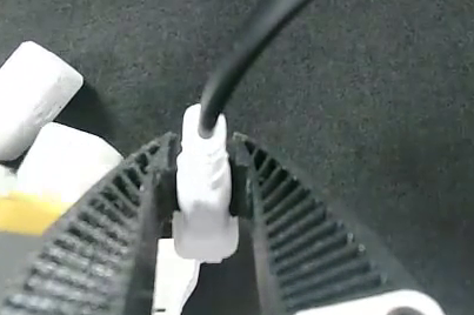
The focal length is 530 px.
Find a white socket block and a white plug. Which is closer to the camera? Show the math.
White socket block: at (33, 86), depth ≈ 21.4 cm
White plug: at (206, 230), depth ≈ 12.5 cm
Comparison: 12.5 < 21.4
Closer: white plug
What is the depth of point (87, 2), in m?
0.262
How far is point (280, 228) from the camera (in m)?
0.099
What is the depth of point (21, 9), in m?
0.268
